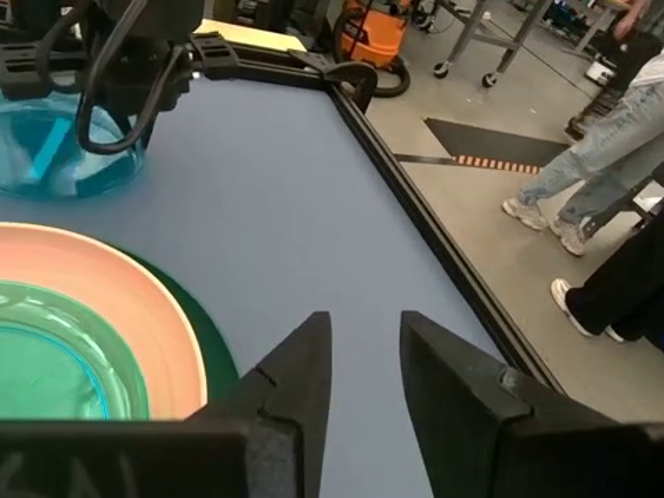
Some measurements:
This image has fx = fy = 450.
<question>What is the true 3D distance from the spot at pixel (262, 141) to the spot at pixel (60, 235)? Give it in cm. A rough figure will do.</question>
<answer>approximately 31 centimeters</answer>
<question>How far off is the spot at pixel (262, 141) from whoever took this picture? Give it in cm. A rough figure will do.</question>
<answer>approximately 51 centimeters</answer>
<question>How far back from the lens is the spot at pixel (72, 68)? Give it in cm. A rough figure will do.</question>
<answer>approximately 33 centimeters</answer>
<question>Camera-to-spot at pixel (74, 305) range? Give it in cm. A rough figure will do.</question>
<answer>approximately 23 centimeters</answer>
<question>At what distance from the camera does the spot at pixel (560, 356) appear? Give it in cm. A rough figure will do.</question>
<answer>approximately 180 centimeters</answer>
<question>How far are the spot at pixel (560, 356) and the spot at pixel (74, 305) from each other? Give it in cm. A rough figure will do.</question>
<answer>approximately 193 centimeters</answer>
